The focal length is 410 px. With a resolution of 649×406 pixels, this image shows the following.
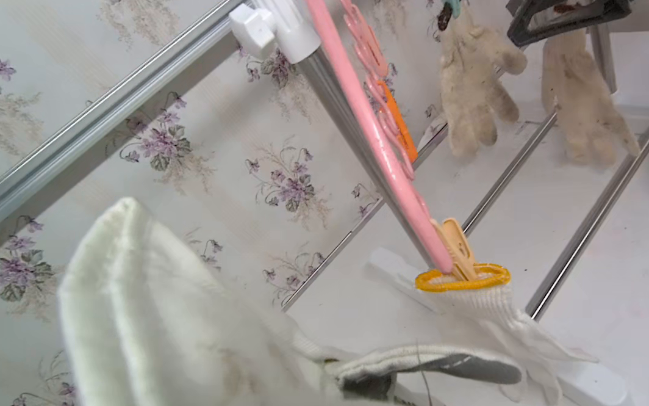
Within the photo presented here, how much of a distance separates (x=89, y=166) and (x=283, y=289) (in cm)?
33.8

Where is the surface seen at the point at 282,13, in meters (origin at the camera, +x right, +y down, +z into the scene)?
(-0.024, -0.118, 0.296)

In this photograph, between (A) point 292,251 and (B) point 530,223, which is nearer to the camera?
(B) point 530,223

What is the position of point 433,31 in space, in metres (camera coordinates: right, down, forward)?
(0.222, -0.321, 0.817)

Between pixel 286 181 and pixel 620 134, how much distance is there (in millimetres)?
522

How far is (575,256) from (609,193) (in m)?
0.106

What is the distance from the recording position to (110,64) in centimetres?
61.4

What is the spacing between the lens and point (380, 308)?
607mm

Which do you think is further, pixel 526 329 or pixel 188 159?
pixel 188 159

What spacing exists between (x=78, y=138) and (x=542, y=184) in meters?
0.617

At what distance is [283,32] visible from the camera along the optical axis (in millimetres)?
299

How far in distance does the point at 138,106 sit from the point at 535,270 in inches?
21.36

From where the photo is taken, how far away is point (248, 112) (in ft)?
2.316

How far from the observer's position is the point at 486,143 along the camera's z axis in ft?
2.054

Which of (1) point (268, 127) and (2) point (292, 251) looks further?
(2) point (292, 251)

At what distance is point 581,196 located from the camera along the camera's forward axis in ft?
1.683

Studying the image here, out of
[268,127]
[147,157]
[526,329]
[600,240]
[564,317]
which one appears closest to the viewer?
[526,329]

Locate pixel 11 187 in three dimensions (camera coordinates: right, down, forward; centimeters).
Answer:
(-34.8, -1.4, 55.9)

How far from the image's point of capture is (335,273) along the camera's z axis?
724mm

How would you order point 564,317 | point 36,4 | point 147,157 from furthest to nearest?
point 147,157 → point 36,4 → point 564,317

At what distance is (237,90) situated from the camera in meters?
0.691

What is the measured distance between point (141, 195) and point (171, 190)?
40 millimetres

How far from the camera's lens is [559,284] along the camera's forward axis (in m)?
0.448
